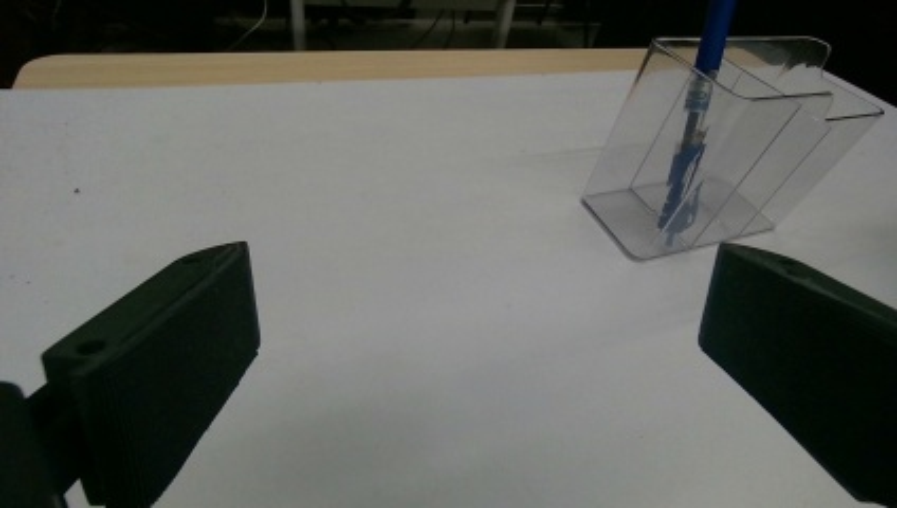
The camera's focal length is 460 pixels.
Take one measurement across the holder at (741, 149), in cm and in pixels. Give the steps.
True size ~ 16.1 cm
Edge pixels: (611, 236), (810, 37)
Size in pixels = sqrt((810 - 611)**2 + (236 - 37)**2) = 281 px
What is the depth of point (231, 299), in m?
0.079
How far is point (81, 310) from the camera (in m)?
0.193
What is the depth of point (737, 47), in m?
0.249
